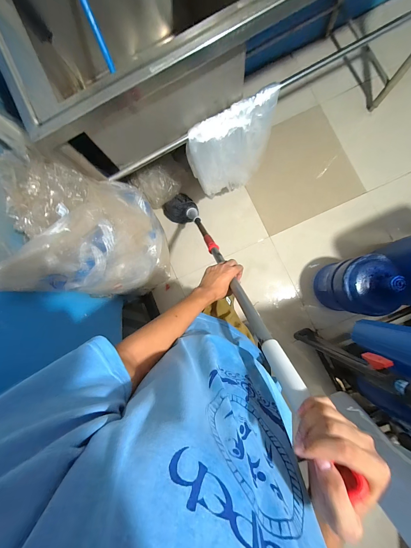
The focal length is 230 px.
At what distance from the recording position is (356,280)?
93.7 centimetres

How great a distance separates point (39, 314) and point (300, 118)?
1.540 m

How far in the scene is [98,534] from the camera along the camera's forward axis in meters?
0.121

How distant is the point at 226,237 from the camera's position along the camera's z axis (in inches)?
50.66

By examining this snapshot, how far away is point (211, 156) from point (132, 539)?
983mm

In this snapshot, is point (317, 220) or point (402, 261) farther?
point (317, 220)

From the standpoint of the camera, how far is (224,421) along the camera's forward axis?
250 millimetres

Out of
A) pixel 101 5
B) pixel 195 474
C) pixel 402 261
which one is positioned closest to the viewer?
pixel 195 474

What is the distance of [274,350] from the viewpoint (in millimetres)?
353

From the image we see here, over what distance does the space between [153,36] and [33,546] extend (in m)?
1.305

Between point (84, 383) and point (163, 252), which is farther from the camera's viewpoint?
point (163, 252)

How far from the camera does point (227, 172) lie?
101.0 centimetres

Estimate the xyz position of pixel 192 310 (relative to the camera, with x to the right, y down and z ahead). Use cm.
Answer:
(-2.5, 7.4, 47.2)

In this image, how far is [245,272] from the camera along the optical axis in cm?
131.2

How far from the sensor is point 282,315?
1332 mm

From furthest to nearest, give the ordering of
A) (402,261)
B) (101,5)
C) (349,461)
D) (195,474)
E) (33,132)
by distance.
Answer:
(402,261) → (101,5) → (33,132) → (349,461) → (195,474)

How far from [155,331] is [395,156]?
168.7 cm

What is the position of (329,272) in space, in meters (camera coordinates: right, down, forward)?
(0.603, -0.007, 1.133)

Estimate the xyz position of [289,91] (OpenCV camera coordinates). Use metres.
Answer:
(0.491, -1.066, 1.359)

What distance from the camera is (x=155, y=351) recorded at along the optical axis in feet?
1.255

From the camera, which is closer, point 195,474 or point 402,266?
point 195,474

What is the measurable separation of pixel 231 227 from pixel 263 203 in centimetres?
34.8

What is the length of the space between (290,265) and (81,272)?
1.163 m
